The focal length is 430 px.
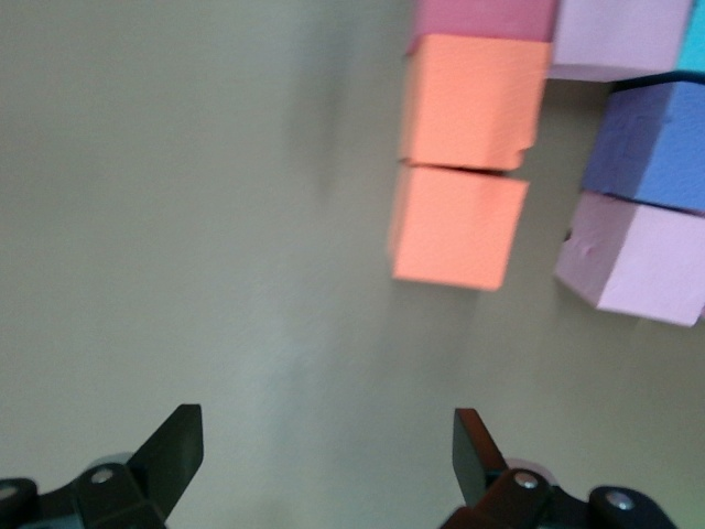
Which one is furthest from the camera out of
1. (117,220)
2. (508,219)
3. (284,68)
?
(117,220)

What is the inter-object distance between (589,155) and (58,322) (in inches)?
15.27

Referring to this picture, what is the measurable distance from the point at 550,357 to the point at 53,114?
37.7 centimetres

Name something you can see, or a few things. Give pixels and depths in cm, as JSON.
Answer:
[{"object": "orange cubes", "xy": [454, 225], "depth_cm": 22.4}]

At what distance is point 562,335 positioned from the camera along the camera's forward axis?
1.026 ft

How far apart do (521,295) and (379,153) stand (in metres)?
0.14

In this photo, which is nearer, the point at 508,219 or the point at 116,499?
the point at 116,499

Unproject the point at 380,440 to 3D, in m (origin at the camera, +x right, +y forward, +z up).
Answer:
(0.020, 0.344, -0.138)

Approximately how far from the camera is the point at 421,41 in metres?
0.21

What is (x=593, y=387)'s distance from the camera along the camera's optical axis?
1.072 feet

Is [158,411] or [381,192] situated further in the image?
[158,411]

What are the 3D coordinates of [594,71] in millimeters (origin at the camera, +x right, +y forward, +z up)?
(123, 218, 102)

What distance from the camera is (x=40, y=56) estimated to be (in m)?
0.26

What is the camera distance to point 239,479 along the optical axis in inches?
14.11

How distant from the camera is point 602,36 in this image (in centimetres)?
19.9

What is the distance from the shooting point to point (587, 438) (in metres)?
0.34

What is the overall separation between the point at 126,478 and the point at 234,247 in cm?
20.3

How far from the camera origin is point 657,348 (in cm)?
31.5
